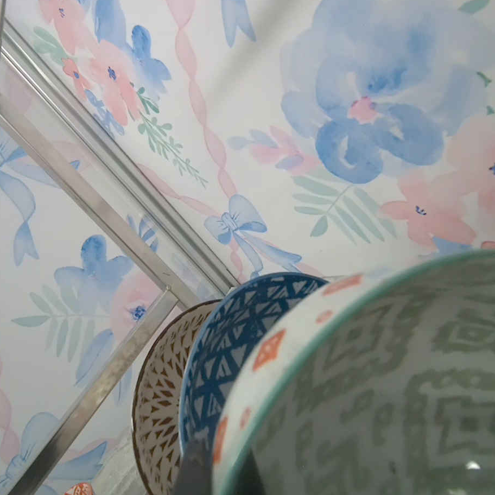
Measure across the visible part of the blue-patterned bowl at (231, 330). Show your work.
Real size ≈ 8.5 cm
Edge pixels: (179, 426), (286, 272)
Size in pixels = √((286 - 179)² + (426 - 272)²) = 188 px
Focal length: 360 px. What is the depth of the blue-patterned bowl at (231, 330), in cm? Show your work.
Distance from the camera = focal length × real size / size in pixels = 360 × 8.5 / 188 = 16.3 cm
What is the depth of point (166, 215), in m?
0.61
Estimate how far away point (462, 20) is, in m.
0.21
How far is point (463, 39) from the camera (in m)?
0.21
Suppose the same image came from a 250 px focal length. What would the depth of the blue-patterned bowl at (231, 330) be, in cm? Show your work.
Distance from the camera = focal length × real size / size in pixels = 250 × 8.5 / 188 = 11.3 cm
